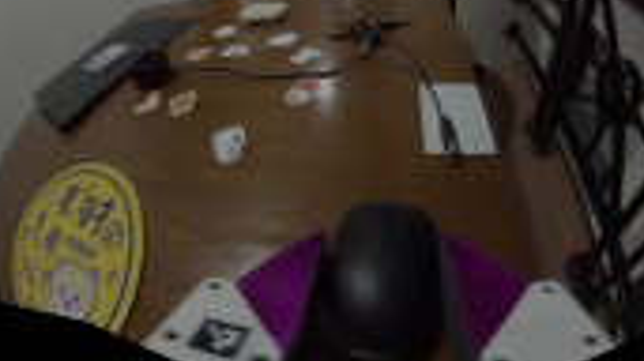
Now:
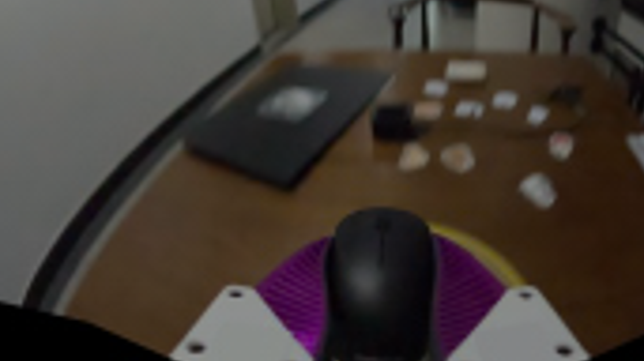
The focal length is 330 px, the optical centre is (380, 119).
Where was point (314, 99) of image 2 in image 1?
[122, 50]
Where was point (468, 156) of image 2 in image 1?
[191, 100]
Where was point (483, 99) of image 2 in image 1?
[258, 40]
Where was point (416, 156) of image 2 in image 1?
[154, 100]
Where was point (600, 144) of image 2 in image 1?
[364, 89]
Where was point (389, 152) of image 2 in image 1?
[139, 97]
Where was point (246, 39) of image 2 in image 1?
out of view
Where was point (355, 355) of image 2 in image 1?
on the gripper
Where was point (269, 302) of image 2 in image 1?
on the gripper
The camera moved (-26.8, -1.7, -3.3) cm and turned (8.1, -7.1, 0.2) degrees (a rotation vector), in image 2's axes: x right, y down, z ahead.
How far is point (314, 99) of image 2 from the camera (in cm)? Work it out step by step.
Same point in image 1: (122, 50)
Lens distortion: too large to triangulate
Depth by eye ≈ 50.2 cm
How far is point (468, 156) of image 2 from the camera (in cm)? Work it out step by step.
Same point in image 1: (191, 100)
Lens distortion: too large to triangulate
Depth by eye ≈ 37.8 cm
